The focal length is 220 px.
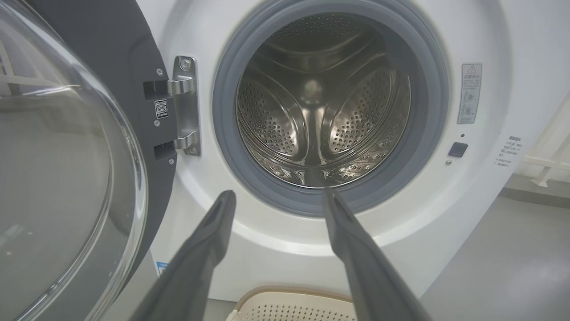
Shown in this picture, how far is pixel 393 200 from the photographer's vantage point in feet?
1.227

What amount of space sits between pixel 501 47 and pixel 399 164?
0.188m

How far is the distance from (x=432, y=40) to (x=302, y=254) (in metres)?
0.379

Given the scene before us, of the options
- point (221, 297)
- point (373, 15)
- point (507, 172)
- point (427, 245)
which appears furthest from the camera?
point (221, 297)

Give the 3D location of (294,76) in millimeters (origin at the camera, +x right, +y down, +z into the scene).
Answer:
(24, -258, 589)

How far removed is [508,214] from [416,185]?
1189mm

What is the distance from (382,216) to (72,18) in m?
0.450

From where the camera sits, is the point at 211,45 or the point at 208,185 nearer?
the point at 211,45

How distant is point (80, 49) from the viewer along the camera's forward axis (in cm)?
16.1

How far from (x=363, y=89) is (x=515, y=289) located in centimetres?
81.4

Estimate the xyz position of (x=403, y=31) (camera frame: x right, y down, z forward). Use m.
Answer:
(0.139, -0.166, 0.253)

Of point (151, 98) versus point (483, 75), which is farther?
point (483, 75)

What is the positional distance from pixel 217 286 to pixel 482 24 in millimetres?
614

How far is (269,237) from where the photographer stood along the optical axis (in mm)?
413

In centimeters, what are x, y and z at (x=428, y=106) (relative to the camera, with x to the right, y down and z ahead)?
(19.5, -8.9, 29.5)

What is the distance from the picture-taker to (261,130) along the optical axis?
0.624 m

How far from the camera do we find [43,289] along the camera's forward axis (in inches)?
7.25

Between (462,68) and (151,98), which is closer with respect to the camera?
(151,98)

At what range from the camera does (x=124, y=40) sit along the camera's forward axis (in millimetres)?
190

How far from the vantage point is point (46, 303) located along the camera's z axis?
18.6 centimetres

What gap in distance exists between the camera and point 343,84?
1.947 feet

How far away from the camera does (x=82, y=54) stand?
0.163m

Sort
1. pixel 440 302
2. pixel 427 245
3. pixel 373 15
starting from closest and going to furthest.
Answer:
pixel 373 15, pixel 427 245, pixel 440 302
